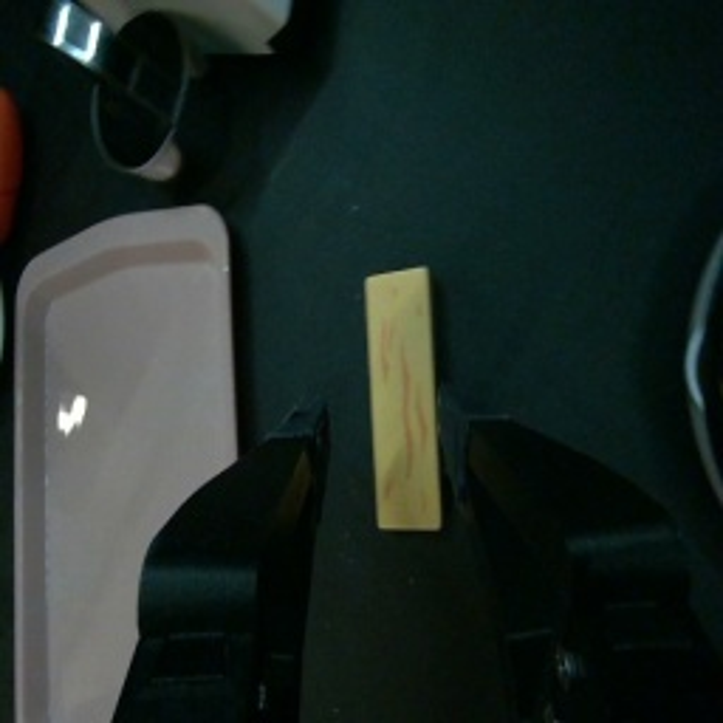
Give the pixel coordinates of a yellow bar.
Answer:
(410,396)

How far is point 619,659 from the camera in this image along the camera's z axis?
0.07 m

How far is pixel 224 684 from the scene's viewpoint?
65mm

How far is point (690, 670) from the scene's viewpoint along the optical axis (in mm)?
64

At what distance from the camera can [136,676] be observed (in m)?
0.07

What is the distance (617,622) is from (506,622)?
3.6 centimetres

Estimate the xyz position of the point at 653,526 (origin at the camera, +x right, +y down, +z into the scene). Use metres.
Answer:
(0.048, 0.021, 0.073)

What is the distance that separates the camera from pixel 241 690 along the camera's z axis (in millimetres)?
65

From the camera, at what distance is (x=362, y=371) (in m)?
0.18

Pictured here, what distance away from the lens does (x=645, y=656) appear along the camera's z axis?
66 mm

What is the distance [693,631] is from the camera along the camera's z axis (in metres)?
0.07

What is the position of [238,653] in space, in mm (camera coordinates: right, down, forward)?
(-19, 34, 69)
